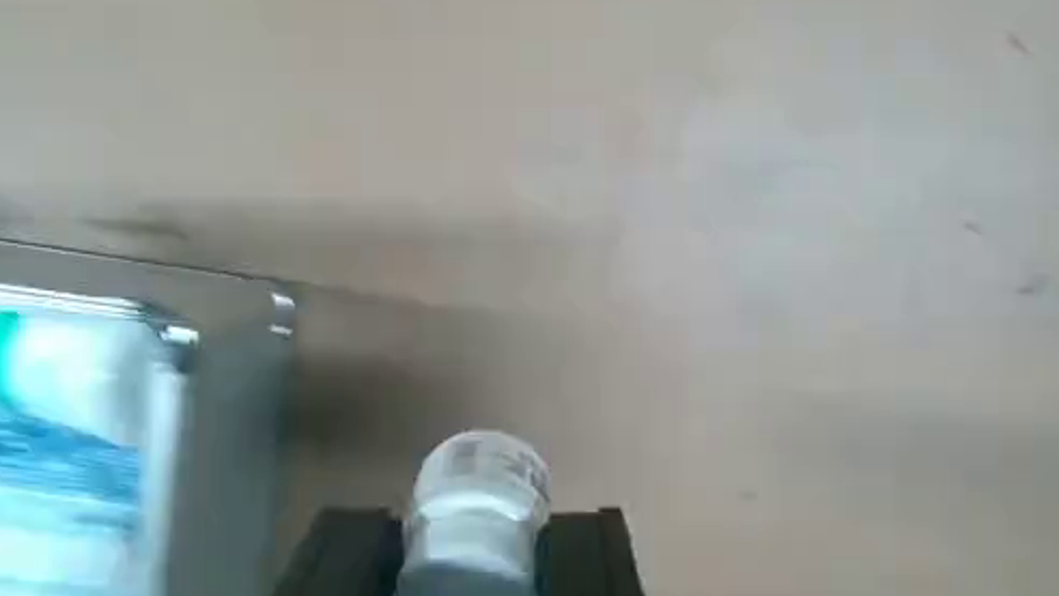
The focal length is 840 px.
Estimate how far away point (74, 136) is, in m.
0.358
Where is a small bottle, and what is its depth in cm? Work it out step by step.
Pixel: (470, 564)
Endpoints: (405, 552), (535, 566)
Span in the image = sqrt((535 - 405)^2 + (566 - 552)^2) = 131 px
Actual span: about 2.0 cm
Distance = focal length * actual span / span in the image = 840 * 2.0 / 131 = 12.8 cm
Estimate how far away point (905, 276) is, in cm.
35.5
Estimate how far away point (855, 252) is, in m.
0.354
